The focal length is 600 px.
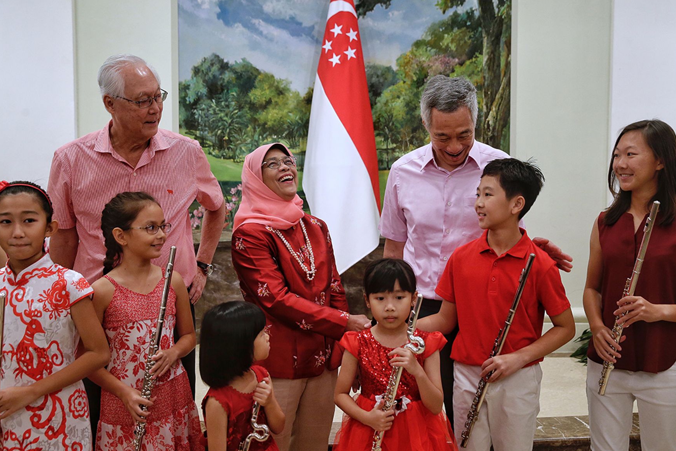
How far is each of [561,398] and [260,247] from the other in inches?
110

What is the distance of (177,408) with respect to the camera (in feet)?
6.95

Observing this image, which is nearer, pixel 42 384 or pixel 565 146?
pixel 42 384

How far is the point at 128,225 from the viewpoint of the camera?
6.73 ft

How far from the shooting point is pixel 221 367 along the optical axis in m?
1.87

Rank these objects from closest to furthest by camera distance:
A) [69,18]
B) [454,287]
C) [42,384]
[42,384]
[454,287]
[69,18]

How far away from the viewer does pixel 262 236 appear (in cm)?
228

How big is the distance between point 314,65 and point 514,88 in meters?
1.75

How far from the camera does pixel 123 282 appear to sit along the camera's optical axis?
2.07 m

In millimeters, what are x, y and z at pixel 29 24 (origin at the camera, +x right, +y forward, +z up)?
(-2311, 4596, 1504)

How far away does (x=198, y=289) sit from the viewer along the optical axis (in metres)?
2.48

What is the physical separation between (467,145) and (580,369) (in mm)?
3083

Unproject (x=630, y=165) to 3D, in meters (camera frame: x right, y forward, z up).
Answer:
(1.10, 2.25, 0.23)

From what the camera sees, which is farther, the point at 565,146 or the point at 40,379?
the point at 565,146

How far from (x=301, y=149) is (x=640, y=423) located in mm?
3737

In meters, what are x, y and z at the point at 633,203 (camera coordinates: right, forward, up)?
(1.15, 2.34, 0.09)

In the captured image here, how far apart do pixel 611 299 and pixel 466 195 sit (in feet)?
2.25

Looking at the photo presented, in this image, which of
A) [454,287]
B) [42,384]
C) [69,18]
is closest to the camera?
[42,384]

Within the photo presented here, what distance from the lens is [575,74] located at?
201 inches

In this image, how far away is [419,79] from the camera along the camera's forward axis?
536 cm

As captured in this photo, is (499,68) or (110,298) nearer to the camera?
(110,298)

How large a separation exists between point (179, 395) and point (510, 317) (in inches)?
46.7

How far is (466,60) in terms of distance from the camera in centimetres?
531
